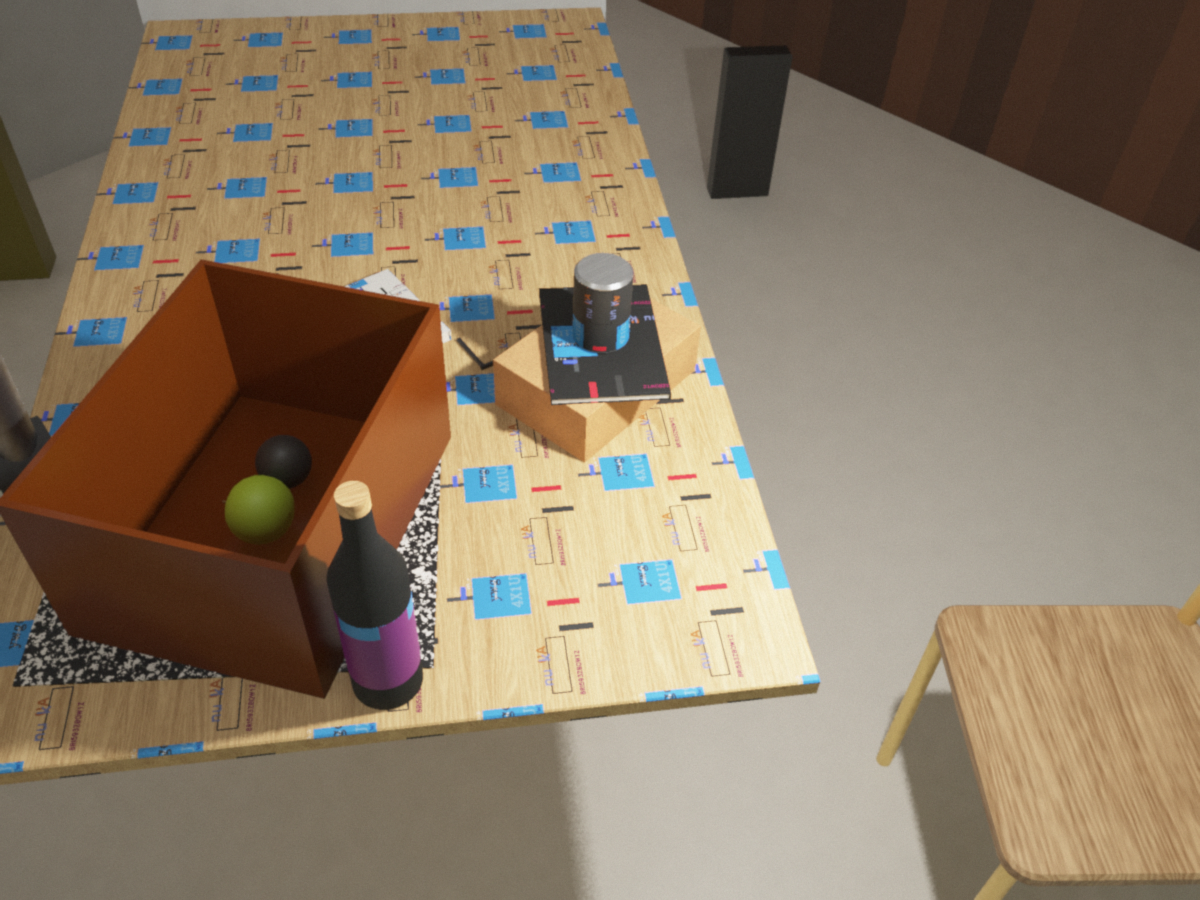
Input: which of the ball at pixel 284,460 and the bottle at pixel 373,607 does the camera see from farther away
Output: ball
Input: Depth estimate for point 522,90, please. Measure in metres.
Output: 2.05
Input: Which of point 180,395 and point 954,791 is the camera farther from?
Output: point 954,791
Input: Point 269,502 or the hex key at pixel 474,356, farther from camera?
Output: hex key at pixel 474,356
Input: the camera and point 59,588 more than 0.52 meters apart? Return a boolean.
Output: true
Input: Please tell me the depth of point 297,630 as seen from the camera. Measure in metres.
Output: 1.06
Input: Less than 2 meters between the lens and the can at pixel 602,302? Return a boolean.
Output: true
